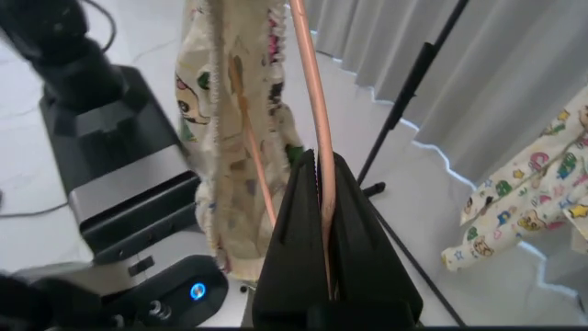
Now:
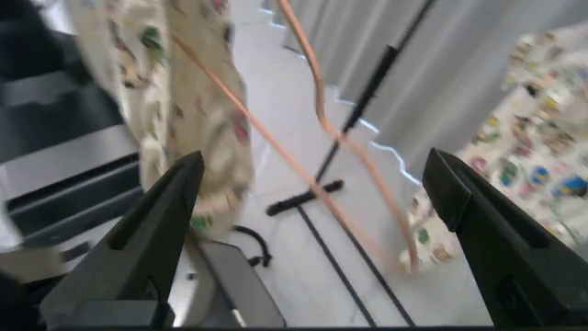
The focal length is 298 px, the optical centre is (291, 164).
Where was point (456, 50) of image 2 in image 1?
[501, 38]
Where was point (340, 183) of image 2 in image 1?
[382, 186]
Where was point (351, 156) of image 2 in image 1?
[391, 157]
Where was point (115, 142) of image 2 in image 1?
[171, 161]
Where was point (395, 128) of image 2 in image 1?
[438, 124]
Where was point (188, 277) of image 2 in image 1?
[241, 289]
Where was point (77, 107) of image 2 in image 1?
[134, 132]
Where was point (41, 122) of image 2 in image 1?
[105, 148]
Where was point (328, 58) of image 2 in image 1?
[362, 59]
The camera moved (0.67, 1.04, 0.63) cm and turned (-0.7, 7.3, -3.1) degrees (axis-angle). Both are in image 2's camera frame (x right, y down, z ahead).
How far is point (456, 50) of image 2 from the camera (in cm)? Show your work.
In image 1: (501, 38)
Lens distortion: small
Corrected for the turn = (501, 38) rotated by (0.7, -7.3, 3.1) degrees = (455, 53)
Shift in y = 53 - 50 = 3 px, too small to triangulate
Depth by eye ~ 121.6 cm
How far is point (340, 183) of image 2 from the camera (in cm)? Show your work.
In image 1: (382, 186)
Lens distortion: small
Corrected for the turn = (382, 186) rotated by (0.7, -7.3, 3.1) degrees = (341, 185)
Shift in y = 185 - 183 = 2 px, too small to triangulate
Depth by eye ~ 136.6 cm
